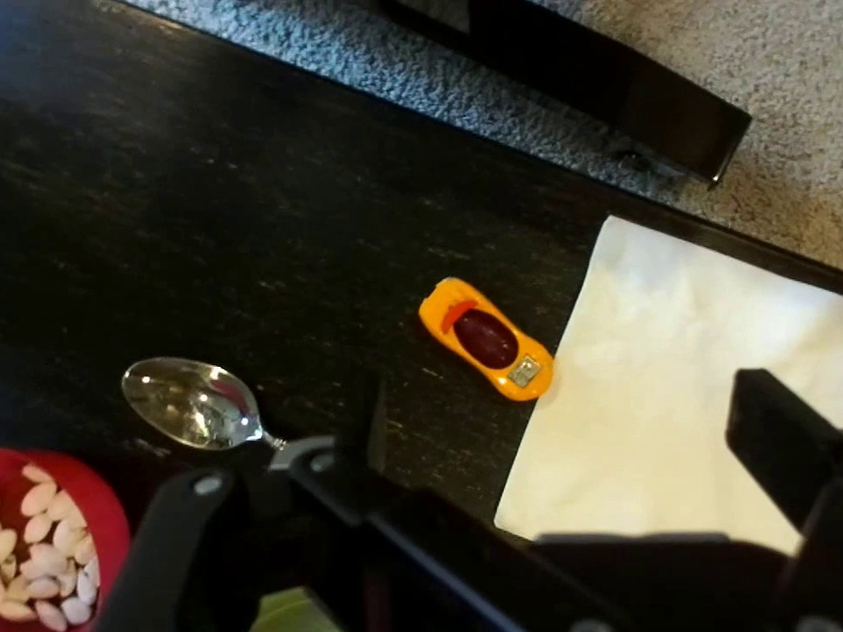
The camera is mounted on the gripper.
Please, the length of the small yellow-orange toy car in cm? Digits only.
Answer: 7.2
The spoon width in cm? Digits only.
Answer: 4.3
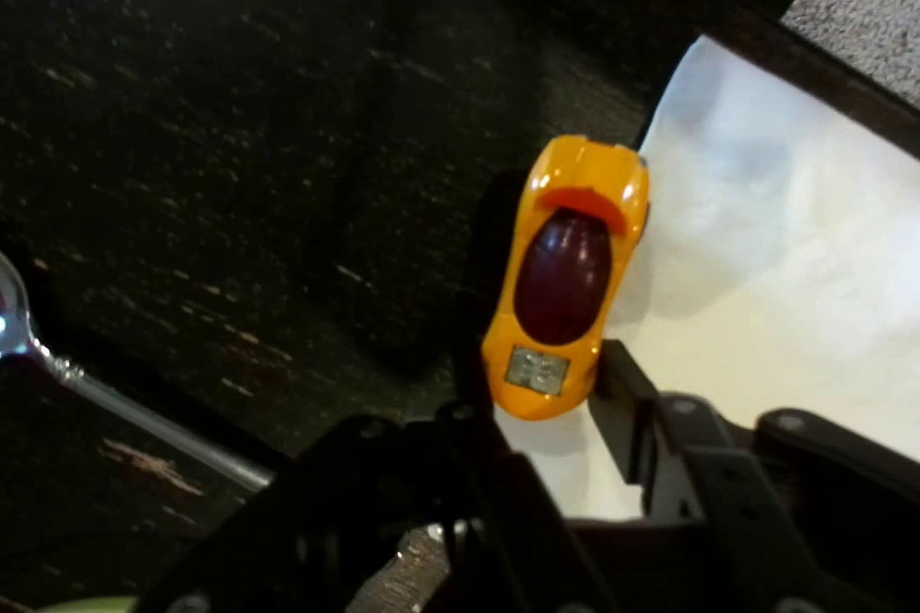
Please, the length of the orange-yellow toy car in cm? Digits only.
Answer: 6.7
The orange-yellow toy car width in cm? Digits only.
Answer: 2.6
